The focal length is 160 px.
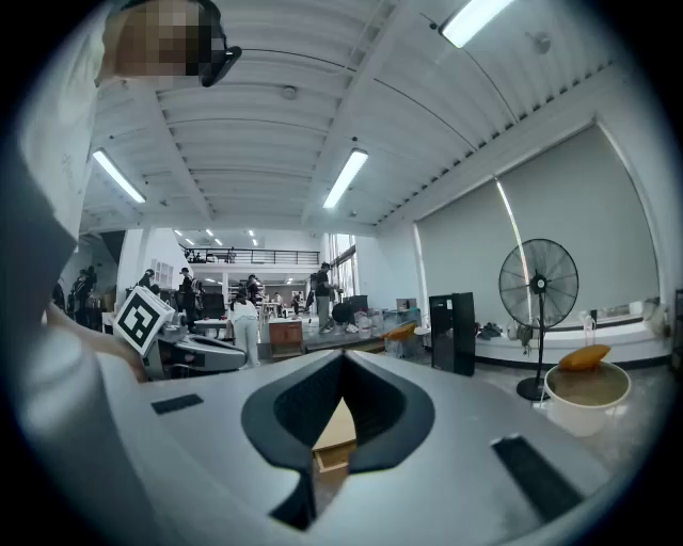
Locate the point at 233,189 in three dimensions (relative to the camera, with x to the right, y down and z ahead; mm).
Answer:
(-1853, -1280, 2271)

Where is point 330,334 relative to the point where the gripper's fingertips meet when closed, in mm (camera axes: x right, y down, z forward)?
(-282, 1712, 3700)

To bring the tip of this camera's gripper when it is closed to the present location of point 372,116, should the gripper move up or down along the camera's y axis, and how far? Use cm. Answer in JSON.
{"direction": "up", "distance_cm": 165.7}

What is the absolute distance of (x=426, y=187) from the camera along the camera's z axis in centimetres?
263.3

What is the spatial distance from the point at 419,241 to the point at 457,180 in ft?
4.659

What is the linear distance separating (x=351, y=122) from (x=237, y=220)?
290.8 cm

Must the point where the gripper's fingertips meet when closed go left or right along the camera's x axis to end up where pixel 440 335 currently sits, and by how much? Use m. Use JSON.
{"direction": "right", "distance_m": 1.206}

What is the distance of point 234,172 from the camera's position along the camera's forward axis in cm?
191.5

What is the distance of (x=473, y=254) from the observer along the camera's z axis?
2.107 m

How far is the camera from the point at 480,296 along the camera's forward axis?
1.964 meters

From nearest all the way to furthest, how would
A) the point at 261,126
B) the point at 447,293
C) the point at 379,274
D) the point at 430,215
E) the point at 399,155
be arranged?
the point at 261,126 → the point at 399,155 → the point at 447,293 → the point at 430,215 → the point at 379,274

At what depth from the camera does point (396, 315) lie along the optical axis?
273.9cm

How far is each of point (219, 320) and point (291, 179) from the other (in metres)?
2.817

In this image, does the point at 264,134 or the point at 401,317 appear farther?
the point at 401,317

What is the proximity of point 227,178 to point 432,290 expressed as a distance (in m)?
4.091

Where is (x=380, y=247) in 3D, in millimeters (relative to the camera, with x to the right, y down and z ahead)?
(1034, -437, 4185)

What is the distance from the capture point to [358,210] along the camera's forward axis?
11.365ft

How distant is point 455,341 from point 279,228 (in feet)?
12.007

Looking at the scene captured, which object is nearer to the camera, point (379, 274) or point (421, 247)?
point (421, 247)

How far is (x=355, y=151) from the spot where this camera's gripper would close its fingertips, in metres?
1.874

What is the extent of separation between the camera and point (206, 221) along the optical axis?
2696 mm

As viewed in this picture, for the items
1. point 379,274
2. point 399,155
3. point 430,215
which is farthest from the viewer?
point 379,274

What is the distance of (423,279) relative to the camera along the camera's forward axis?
3.017 meters

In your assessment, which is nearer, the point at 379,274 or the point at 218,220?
the point at 218,220

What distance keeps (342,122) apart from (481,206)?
232.4cm

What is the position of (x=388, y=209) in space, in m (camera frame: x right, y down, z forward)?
(1.083, -1.256, 3.477)

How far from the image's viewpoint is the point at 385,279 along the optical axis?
3983mm
